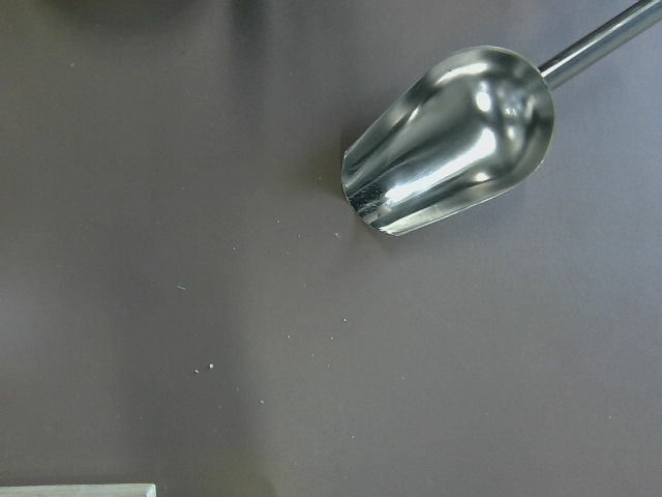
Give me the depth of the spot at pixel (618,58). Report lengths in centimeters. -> 36.2 cm
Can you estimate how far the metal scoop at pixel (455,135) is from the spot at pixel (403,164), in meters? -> 0.040 m
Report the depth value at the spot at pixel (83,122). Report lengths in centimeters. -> 33.7 cm
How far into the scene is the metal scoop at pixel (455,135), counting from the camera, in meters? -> 0.327 m
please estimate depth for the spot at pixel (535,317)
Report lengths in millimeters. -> 361 mm
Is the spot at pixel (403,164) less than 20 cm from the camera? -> no
